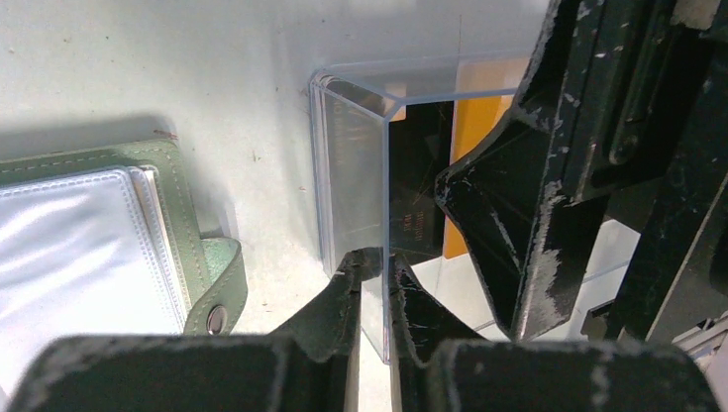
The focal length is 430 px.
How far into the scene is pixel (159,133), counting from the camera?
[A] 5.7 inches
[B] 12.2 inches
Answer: A
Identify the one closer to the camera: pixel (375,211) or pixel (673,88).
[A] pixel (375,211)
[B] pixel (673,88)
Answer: B
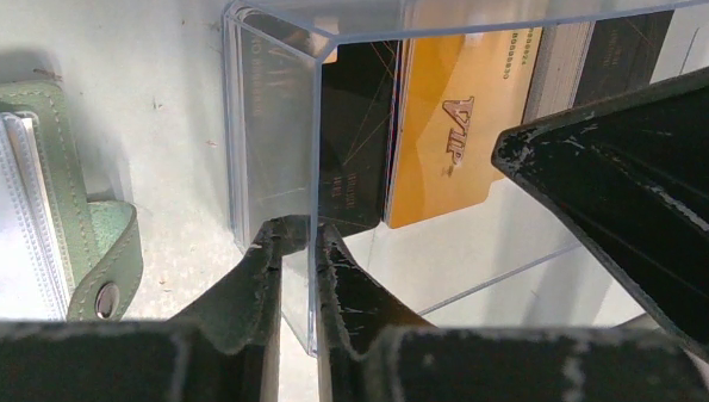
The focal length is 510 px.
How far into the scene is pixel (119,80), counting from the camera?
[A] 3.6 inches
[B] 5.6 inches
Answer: B
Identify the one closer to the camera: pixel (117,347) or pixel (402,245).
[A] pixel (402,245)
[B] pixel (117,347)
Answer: B
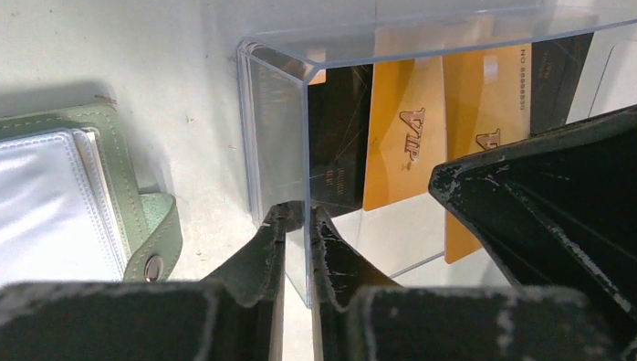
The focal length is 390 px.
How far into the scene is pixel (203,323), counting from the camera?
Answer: 1.3 inches
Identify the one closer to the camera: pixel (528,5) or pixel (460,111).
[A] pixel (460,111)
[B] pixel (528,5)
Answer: A
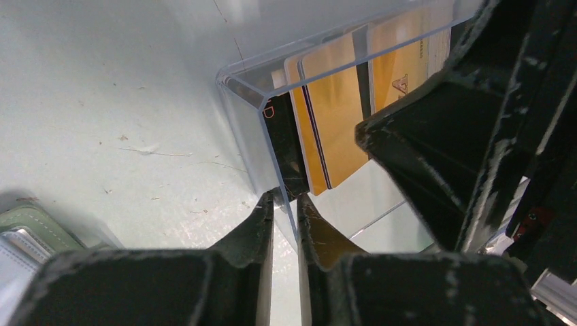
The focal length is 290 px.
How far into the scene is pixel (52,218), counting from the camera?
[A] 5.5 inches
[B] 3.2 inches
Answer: A
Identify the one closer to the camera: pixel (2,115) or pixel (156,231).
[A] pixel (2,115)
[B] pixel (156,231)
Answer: A
